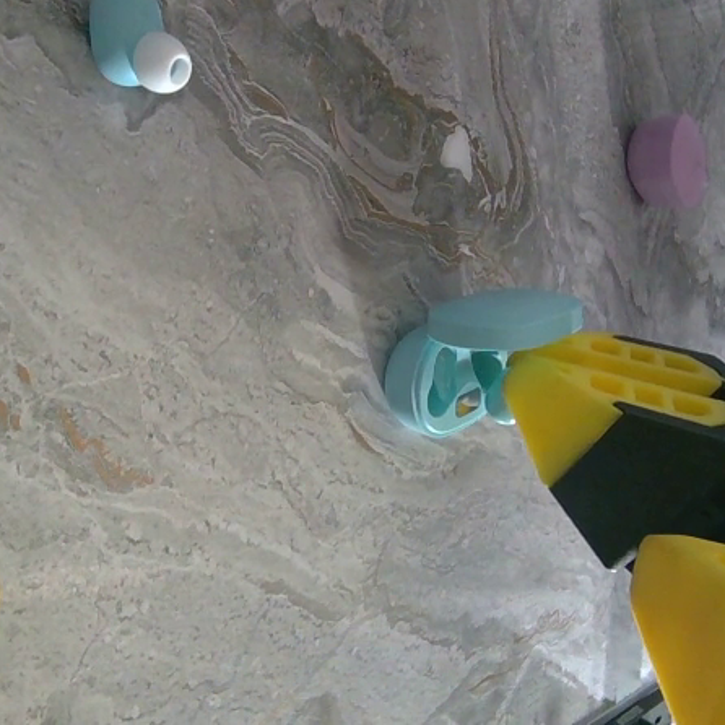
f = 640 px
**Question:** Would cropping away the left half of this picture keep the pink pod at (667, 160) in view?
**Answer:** yes

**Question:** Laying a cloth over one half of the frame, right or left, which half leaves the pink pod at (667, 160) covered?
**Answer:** right

